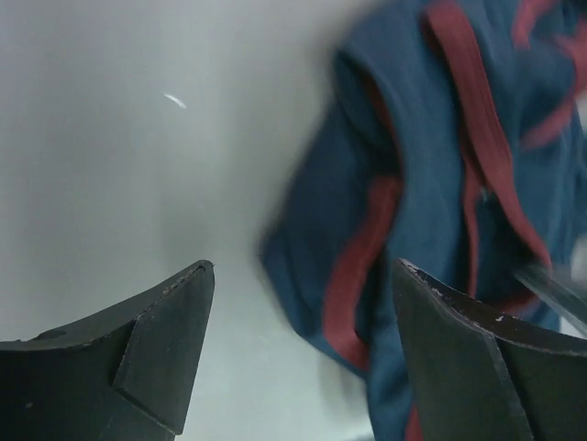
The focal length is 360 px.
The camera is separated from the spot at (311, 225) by 21.4 cm.
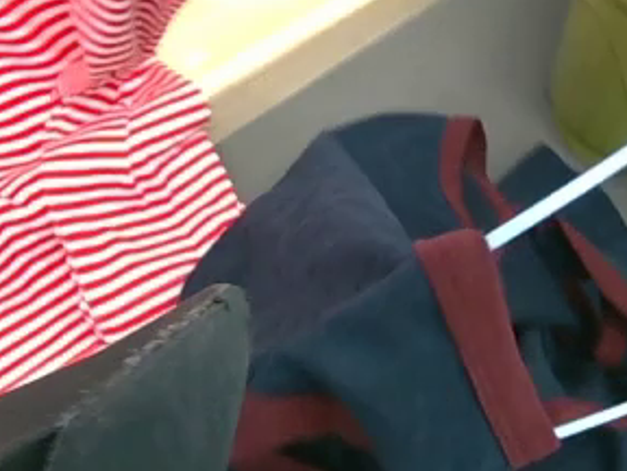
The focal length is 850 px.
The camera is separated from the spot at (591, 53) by 51.8 cm.
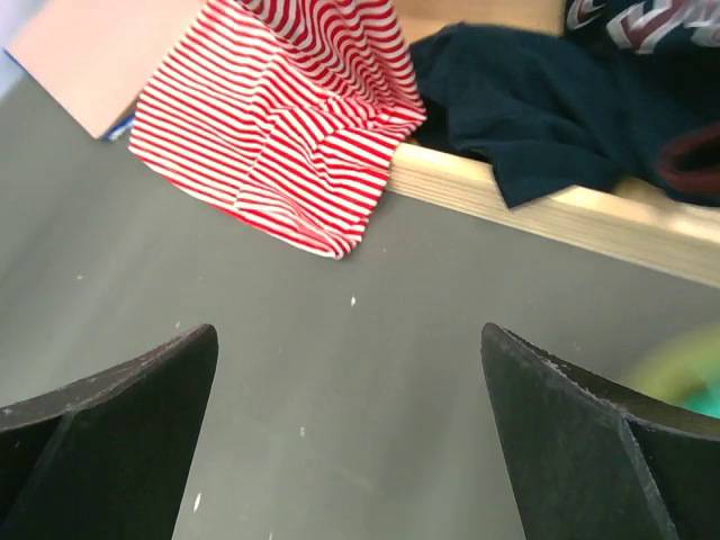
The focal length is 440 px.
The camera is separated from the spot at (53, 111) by 55.2 cm.
